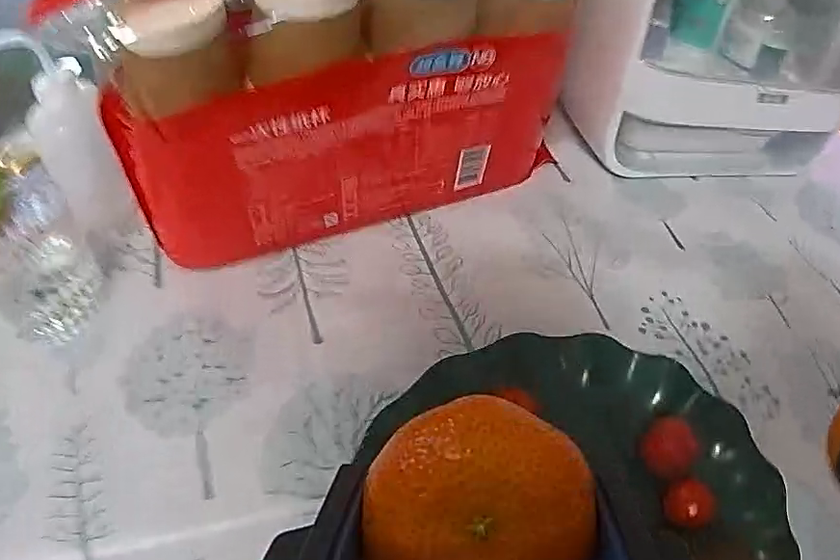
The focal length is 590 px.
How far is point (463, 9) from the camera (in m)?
0.284
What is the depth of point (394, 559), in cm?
9.5
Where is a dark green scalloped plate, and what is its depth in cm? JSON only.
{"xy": [598, 390], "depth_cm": 32.5}
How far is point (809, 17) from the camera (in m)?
0.348
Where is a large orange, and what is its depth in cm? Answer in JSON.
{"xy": [481, 498], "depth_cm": 9.4}
